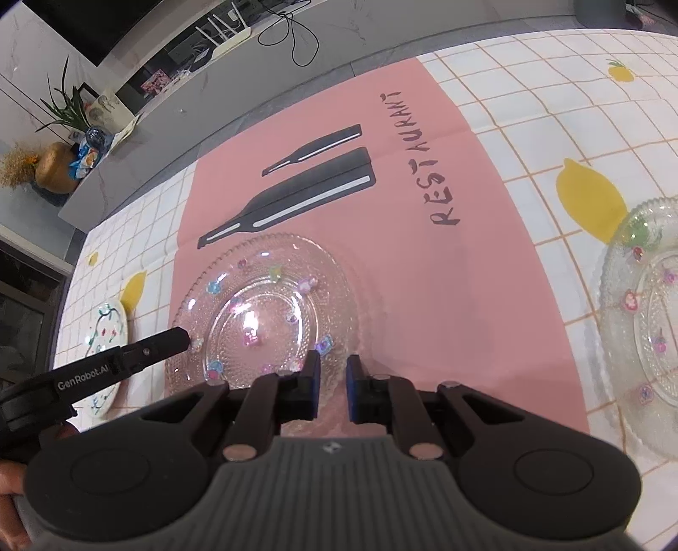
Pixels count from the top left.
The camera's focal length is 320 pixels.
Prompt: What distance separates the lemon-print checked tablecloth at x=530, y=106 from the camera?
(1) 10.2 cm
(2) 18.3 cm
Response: 2

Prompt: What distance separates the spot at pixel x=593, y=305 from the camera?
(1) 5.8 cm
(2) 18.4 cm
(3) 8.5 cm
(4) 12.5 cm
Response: 4

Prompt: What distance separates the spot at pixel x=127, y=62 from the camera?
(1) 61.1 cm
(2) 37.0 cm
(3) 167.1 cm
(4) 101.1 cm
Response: 4

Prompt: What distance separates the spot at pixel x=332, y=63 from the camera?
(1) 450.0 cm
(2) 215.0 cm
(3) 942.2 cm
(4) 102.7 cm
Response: 4

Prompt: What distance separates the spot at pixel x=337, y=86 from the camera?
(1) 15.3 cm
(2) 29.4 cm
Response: 2

